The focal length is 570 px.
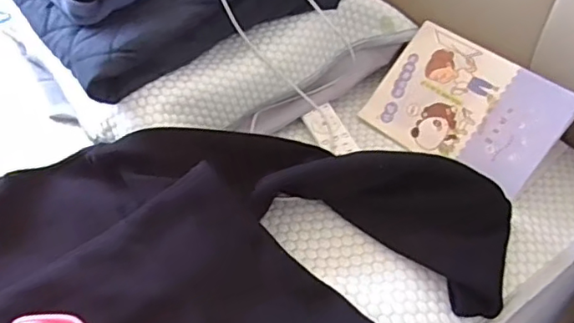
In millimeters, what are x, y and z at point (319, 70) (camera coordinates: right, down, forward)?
(38, -107, 670)

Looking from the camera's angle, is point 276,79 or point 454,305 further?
point 276,79

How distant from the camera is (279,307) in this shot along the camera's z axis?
47.0 cm

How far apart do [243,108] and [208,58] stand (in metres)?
0.067

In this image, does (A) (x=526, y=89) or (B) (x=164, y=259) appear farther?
(A) (x=526, y=89)

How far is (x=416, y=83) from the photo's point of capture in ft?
2.132

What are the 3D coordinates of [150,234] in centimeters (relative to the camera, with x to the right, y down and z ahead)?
(-11.7, 6.2, 49.6)

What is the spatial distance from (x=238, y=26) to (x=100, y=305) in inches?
11.82

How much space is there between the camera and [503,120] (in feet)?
1.942

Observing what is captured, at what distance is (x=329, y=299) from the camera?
480 millimetres

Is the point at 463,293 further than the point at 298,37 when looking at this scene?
No

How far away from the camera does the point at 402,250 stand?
52.4cm

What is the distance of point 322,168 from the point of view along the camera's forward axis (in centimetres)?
52.2

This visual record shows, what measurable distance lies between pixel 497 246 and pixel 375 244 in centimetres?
11.2

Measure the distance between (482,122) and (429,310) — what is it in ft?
0.726

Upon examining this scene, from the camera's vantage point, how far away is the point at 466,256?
501 millimetres

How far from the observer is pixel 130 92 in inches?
22.78

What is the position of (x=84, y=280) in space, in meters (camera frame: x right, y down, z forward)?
(-0.166, 0.098, 0.477)

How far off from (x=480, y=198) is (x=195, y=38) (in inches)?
12.70

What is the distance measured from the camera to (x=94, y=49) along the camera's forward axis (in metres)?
0.569

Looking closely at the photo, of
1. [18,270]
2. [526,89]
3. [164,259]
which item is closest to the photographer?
[164,259]

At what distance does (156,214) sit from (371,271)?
19.8 cm

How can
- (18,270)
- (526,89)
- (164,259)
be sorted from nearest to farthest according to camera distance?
1. (164,259)
2. (18,270)
3. (526,89)
